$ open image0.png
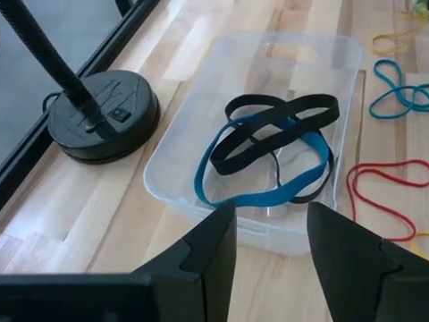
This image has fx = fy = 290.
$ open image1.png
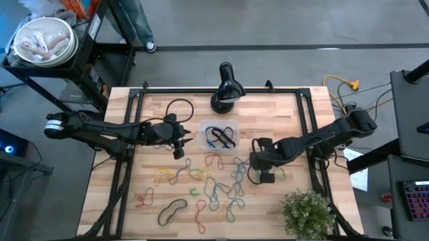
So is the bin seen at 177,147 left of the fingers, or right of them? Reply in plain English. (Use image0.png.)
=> My answer: left.
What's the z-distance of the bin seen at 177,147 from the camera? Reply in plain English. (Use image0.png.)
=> Somewhere near 13 inches.
